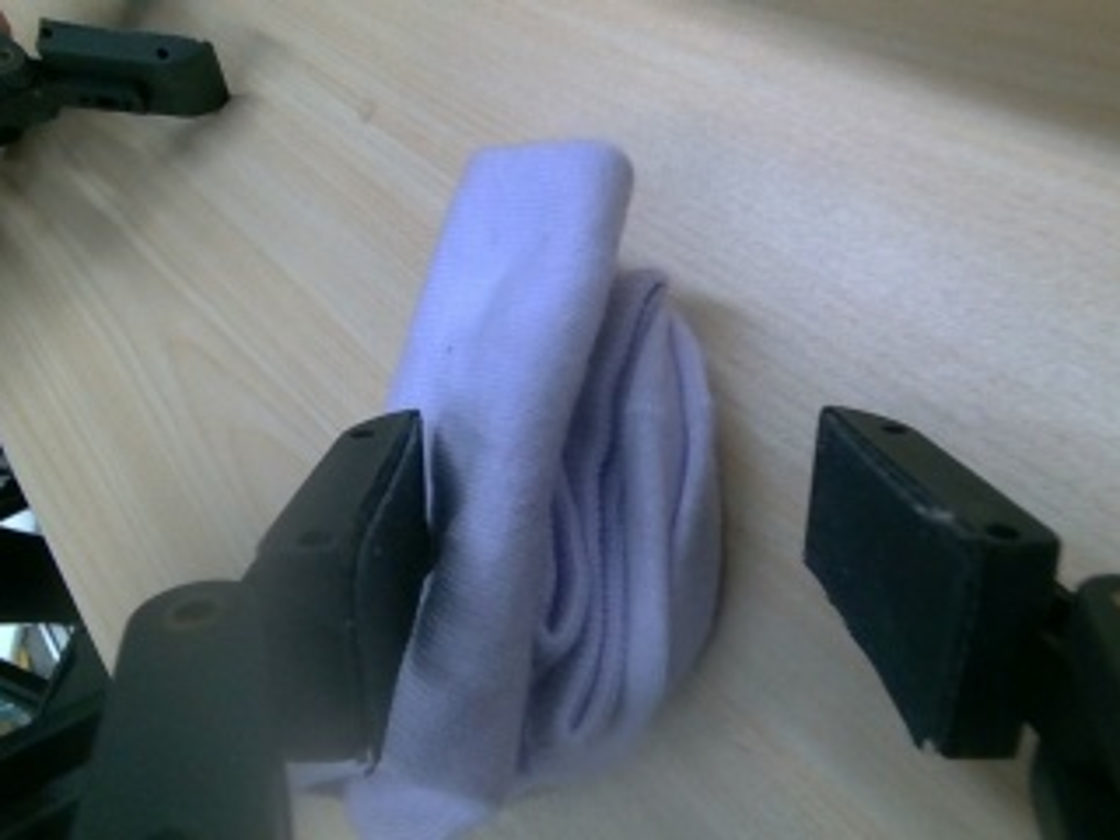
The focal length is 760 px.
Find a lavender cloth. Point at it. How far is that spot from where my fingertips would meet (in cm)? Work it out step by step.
Where the fingertips would meet: pixel (611, 463), depth ≈ 11.2 cm
Lavender cloth: pixel (551, 369), depth ≈ 9.0 cm
Ahead = object depth − fingertip depth = 9.0 − 11.2 = -2.2 cm
Right of the fingertips ≈ -0.9 cm
Down from the fingertips ≈ -1.2 cm
Distance = √(ahead² + right² + down²) = √((-2.2)² + (-0.9)² + (-1.2)²) = 2.7 cm
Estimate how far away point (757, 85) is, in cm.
12.6
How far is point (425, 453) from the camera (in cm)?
9.7
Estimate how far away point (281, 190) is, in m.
0.19
